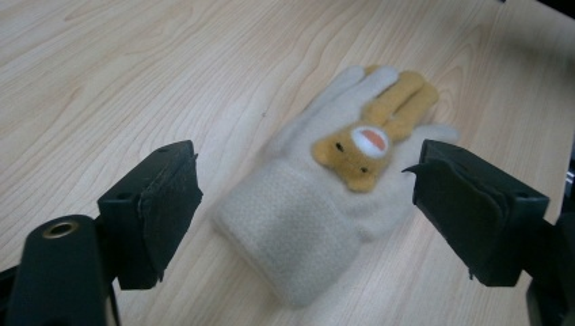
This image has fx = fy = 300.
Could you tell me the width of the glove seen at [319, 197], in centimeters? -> Approximately 9.4 cm.
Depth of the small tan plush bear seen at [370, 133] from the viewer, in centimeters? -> The depth is 16.3 cm.
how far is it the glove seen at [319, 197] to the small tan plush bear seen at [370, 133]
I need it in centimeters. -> I get 4.5 cm.
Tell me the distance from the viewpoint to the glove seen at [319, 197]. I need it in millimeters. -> About 160 mm from the camera.
